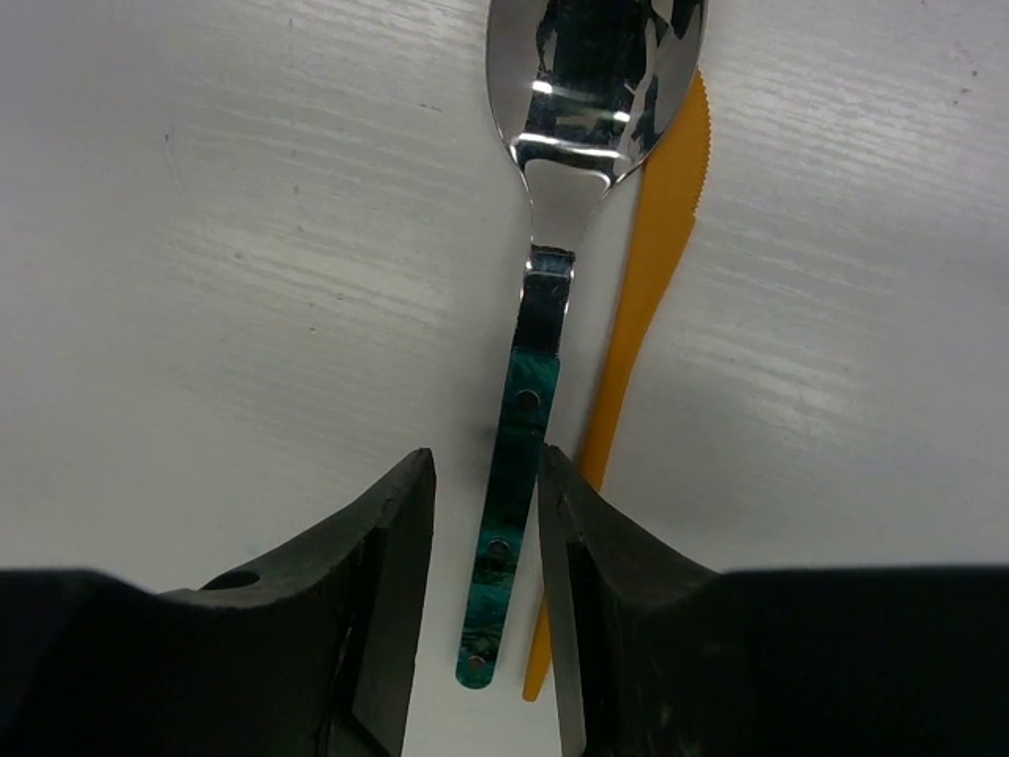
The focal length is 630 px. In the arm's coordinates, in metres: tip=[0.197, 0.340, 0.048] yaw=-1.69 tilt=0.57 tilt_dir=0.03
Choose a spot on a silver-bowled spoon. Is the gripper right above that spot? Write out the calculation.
Silver-bowled spoon: at (590, 78)
Where the gripper would land: (493, 439)
Gap right in the image ≈ 0.023 m
Gap up in the image ≈ 0.084 m
Image right, in the arm's axes = (cos(yaw), sin(yaw)) = (cos(-1.69), sin(-1.69)) = (-0.119, -0.993)
Image up, in the arm's axes = (-sin(yaw), cos(yaw)) = (0.993, -0.119)
Move = gap right × image right + gap up × image up = 0.023 × (-0.119, -0.993) + 0.084 × (0.993, -0.119) = (0.081, -0.033) m
Target = tip + move = (0.197, 0.340) + (0.081, -0.033) = (0.278, 0.307) m
Distance to move = √(0.081² + (-0.033)²) = 0.087 m
Lined up (within 0.02 m)? 0.087 ≥ 0.02, so no
